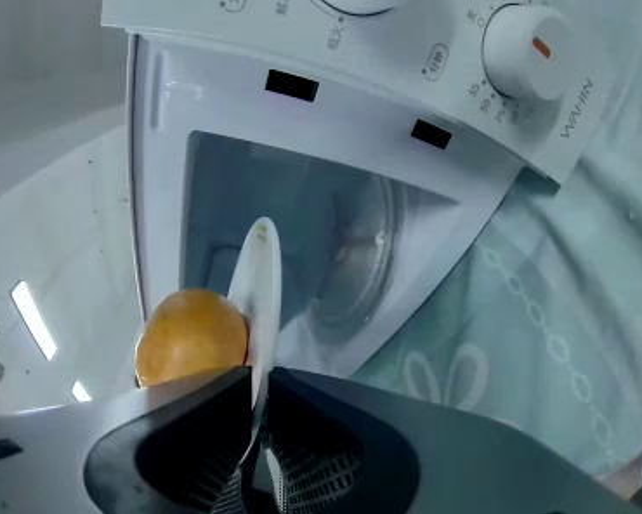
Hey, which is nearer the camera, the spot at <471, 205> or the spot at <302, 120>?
The spot at <302, 120>
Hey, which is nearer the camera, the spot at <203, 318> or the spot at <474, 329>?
The spot at <203, 318>
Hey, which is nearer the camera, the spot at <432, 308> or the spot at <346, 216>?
The spot at <432, 308>
